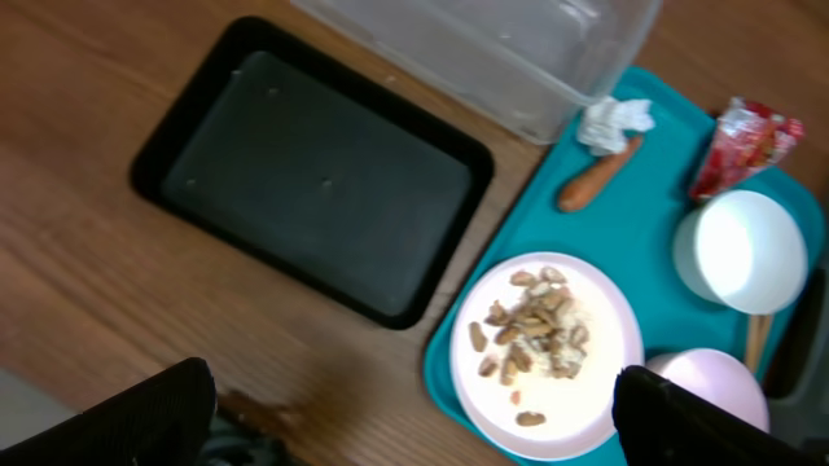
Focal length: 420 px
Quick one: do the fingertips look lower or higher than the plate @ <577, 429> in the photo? Higher.
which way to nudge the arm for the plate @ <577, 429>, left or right Right.
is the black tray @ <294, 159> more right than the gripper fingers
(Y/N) N.
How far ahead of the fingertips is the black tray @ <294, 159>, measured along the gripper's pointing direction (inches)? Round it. About 12in.
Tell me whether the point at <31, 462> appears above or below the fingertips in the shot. Below.
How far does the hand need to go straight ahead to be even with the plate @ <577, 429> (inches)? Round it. About 8in.
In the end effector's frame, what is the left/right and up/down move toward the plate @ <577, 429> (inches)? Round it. Right 6in, then down 10in.
